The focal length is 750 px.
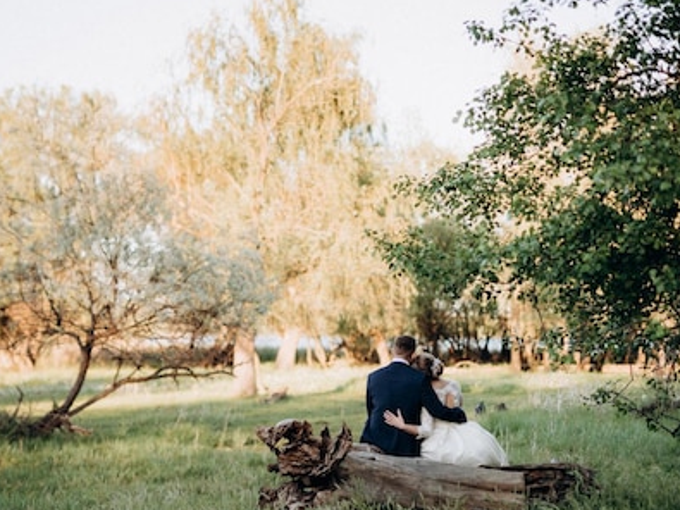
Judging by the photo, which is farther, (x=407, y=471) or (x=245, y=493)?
(x=245, y=493)

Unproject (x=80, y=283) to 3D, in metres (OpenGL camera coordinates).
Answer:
(-5.17, -0.57, -14.62)

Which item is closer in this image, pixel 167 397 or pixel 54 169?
pixel 54 169

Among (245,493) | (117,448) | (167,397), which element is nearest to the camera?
(245,493)

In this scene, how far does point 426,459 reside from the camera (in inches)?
297

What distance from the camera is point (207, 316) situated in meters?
15.7

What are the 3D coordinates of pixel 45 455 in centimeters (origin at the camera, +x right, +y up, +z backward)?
(-512, -349, -1271)

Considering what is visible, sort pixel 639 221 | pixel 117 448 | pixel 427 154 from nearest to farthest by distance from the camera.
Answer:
pixel 639 221 < pixel 117 448 < pixel 427 154

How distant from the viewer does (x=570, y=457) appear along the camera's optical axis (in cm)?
1144

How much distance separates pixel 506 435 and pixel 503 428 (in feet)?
2.29

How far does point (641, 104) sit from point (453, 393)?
11.5ft

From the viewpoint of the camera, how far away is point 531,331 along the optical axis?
31574mm

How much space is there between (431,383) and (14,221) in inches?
388

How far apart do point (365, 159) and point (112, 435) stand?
17.1 meters

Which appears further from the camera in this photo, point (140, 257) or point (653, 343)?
point (140, 257)

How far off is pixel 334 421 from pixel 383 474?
10.7 metres

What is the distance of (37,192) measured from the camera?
17.7 m

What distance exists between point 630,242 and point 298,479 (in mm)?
4181

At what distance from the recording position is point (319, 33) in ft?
93.7

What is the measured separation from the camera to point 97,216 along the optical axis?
1475 cm

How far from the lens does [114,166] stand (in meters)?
15.7

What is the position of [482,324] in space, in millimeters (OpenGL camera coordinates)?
(7036, -3454, -37022)

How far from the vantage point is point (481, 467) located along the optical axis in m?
7.14
